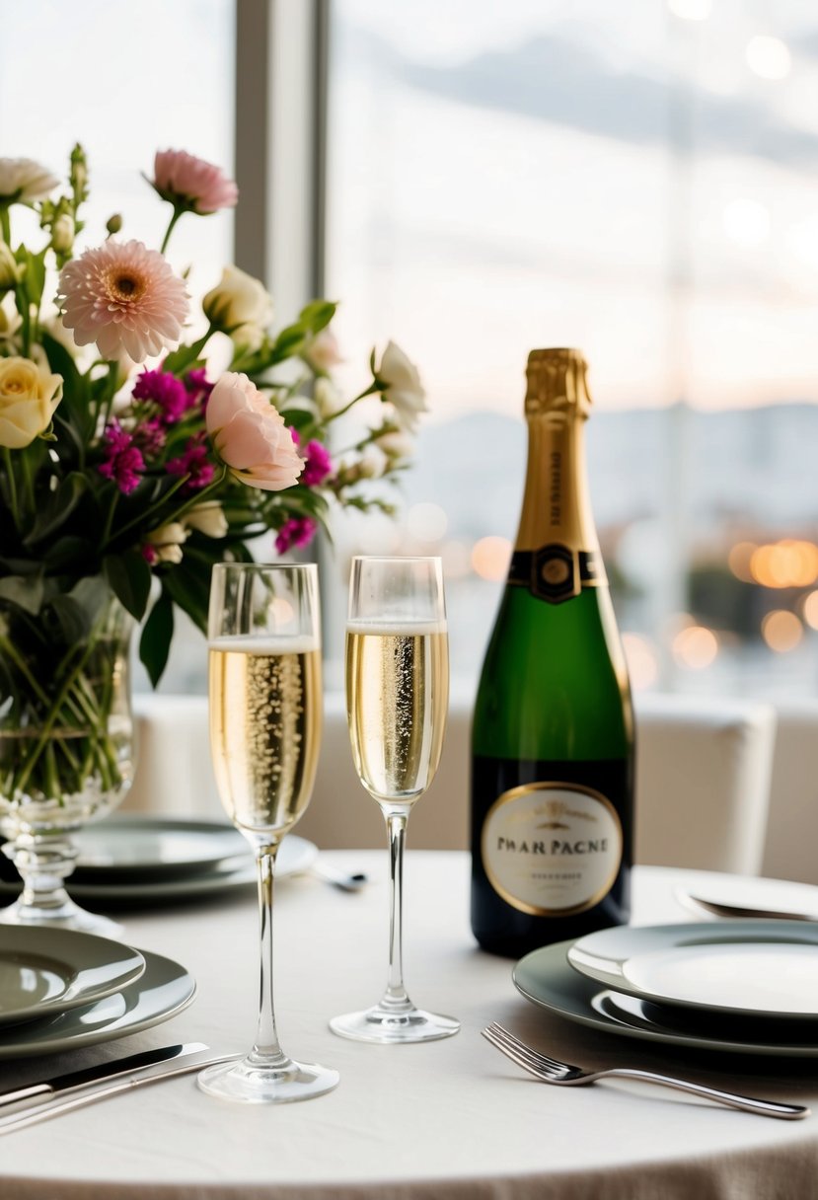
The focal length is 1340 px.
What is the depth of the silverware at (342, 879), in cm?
126.1
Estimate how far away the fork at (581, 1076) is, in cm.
71.2
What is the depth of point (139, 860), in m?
1.238
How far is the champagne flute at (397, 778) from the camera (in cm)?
81.1
